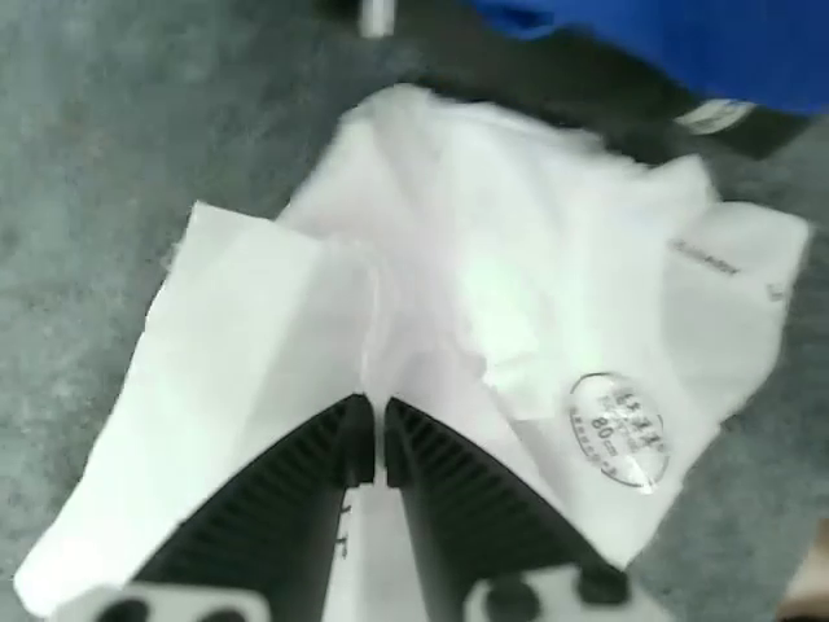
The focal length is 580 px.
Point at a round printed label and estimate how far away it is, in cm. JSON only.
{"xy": [617, 426], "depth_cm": 15.2}
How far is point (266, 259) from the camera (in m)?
0.150
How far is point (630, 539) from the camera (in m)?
0.160
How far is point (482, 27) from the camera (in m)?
0.145
